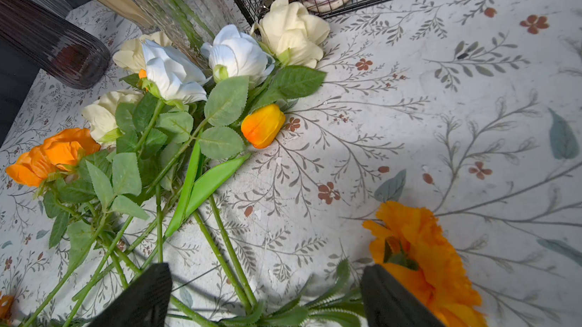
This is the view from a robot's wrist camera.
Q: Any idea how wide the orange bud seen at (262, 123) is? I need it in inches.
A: 1.7 in
